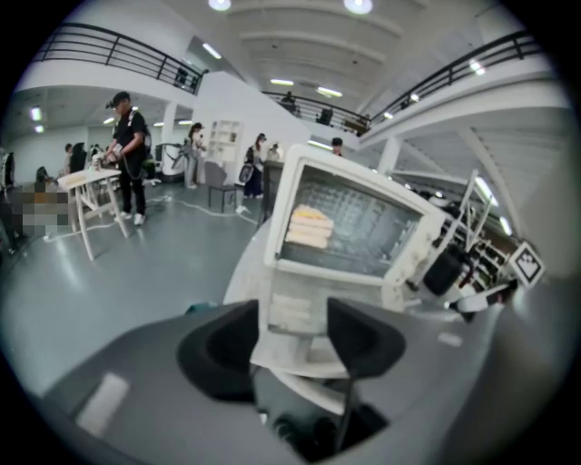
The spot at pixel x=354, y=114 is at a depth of 3.444 meters.
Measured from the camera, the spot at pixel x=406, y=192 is 0.220 meters away.
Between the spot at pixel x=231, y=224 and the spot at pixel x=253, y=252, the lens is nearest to the spot at pixel x=253, y=252.
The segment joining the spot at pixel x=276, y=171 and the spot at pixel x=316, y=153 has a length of 0.634 meters.
